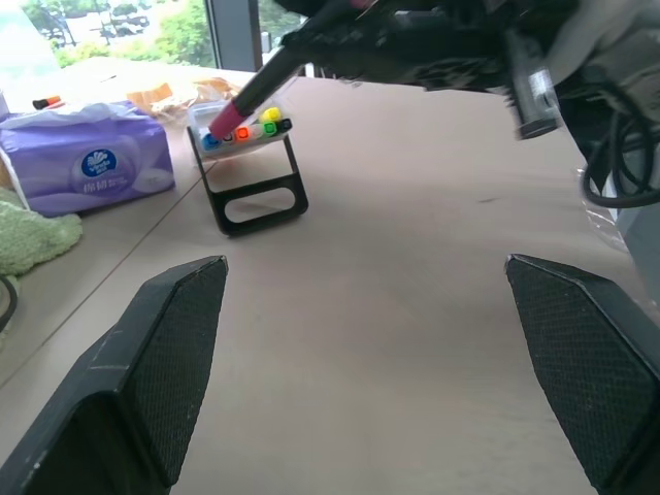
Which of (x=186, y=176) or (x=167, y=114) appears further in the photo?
(x=167, y=114)

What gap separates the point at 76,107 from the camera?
0.326 m

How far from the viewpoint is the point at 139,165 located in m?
0.340

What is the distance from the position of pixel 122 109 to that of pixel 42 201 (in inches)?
3.92

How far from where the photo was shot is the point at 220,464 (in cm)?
18.4

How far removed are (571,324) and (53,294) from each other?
302mm

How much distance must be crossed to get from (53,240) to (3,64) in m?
0.648

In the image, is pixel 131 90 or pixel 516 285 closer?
pixel 516 285

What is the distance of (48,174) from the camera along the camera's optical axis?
0.989 feet

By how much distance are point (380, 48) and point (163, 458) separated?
0.186 meters

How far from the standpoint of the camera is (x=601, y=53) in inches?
7.65

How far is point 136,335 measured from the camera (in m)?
0.063

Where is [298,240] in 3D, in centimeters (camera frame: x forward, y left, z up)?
(32.1, 2.4, 0.7)

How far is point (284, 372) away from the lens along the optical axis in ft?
0.739

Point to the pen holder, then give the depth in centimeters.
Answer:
(257, 190), 32.3 centimeters

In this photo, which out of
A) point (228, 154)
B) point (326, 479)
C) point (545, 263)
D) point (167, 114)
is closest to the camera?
point (545, 263)

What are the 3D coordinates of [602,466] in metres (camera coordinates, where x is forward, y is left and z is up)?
(0.065, -0.045, -0.035)

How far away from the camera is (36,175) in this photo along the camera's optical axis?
29.7 centimetres
